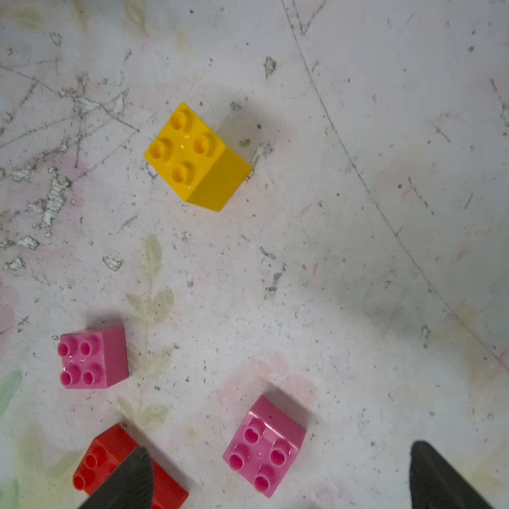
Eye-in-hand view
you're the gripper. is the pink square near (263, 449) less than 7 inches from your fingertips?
Yes.
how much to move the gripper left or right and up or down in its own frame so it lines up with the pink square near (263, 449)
Left by 0.3 inches, then down by 2.6 inches.
